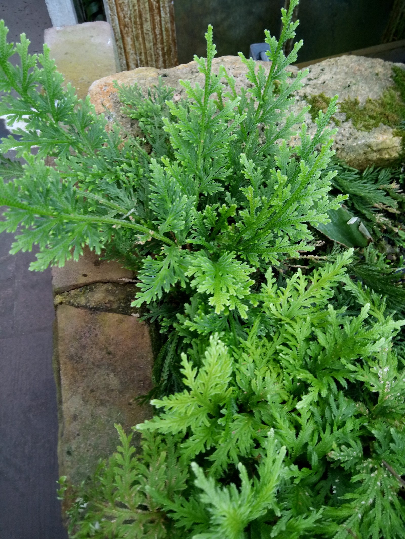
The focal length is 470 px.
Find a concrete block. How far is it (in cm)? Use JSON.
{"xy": [98, 384], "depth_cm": 51.7}
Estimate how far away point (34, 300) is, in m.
0.77
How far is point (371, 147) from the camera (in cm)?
60.5
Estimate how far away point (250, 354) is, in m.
0.44
